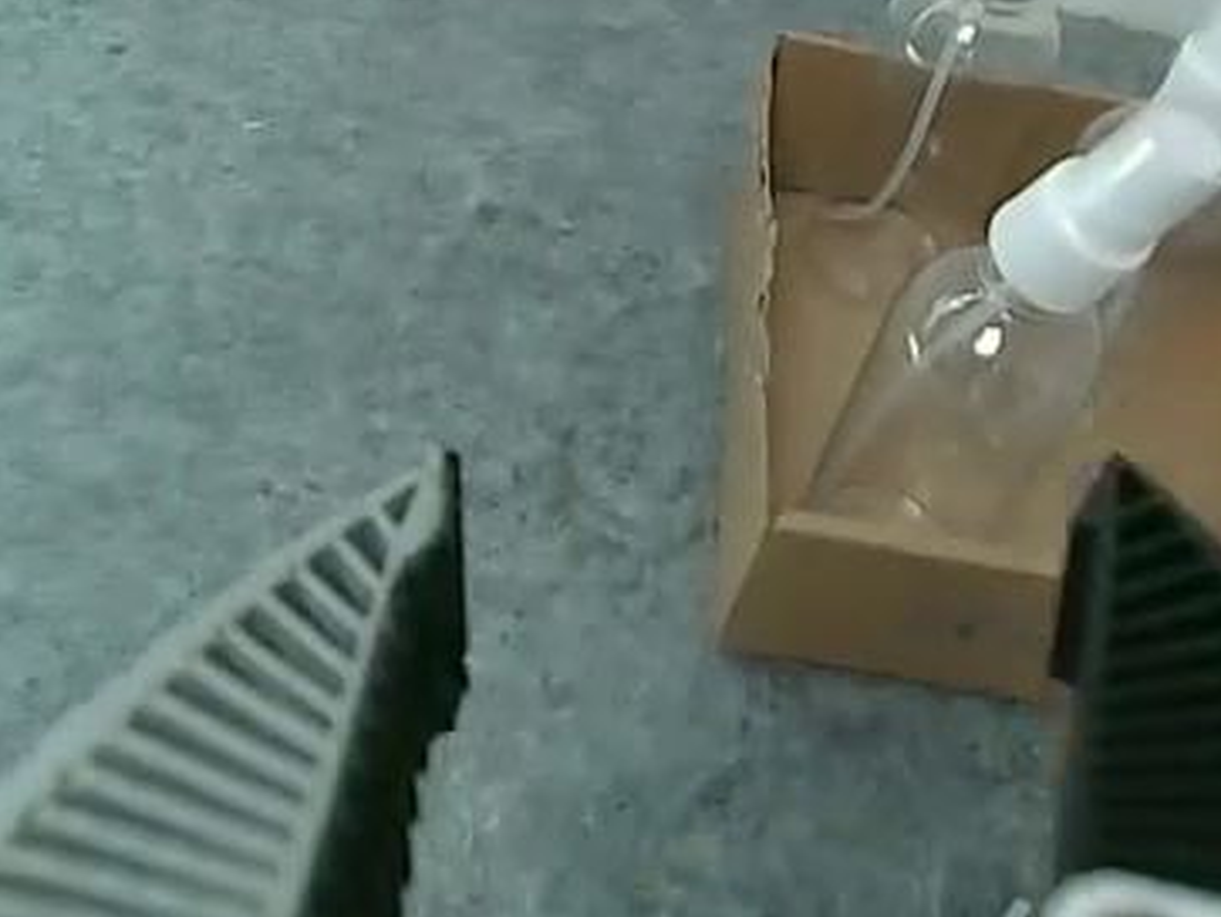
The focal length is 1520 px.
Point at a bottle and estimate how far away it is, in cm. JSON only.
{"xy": [976, 382], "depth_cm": 29.1}
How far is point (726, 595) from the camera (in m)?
0.325
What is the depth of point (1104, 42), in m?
0.547
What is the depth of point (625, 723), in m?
0.315
